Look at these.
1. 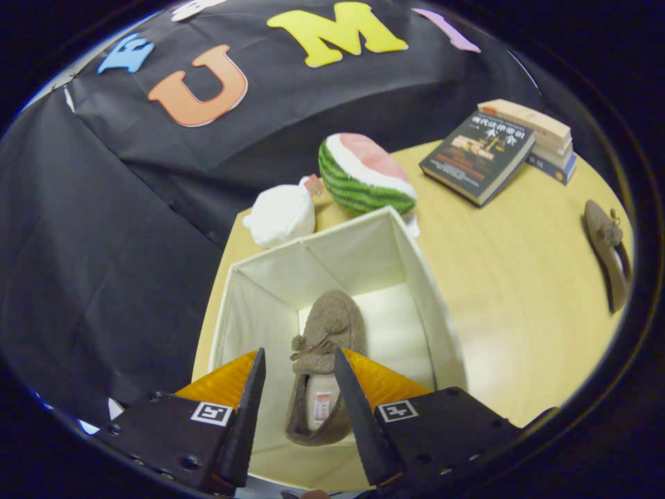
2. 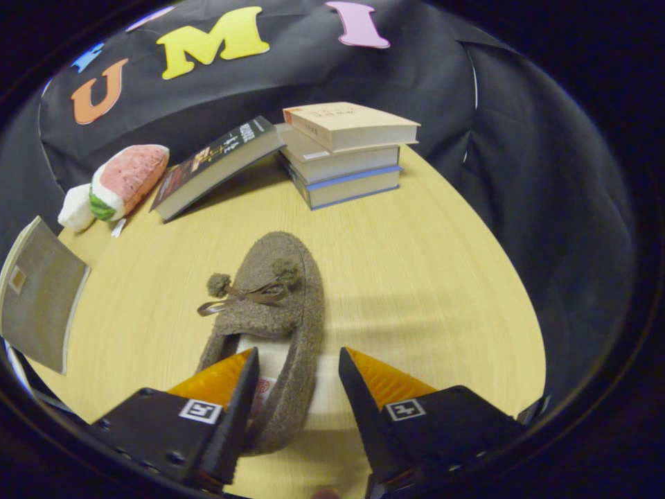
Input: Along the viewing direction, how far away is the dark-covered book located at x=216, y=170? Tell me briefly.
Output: 11.7 inches, roughly.
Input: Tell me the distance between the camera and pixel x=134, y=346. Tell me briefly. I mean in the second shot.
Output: 5.9 inches or so.
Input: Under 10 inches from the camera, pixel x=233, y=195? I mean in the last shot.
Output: No.
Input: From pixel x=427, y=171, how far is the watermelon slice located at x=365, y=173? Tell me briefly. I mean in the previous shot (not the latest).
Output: Somewhere around 7.9 inches.
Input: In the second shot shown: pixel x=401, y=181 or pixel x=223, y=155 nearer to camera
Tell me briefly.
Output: Going with pixel x=223, y=155.
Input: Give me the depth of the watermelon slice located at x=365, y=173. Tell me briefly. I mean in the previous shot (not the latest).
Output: About 13.2 inches from the camera.
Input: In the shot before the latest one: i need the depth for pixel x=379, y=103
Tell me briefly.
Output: About 20.3 inches.
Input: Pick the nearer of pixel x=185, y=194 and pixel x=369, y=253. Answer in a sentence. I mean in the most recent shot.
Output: Pixel x=369, y=253 is in front.
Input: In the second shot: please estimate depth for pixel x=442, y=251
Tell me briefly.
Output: Depth: 10.3 inches.
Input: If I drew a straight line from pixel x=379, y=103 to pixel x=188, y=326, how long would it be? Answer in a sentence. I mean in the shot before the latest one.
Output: I get 45.1 inches.
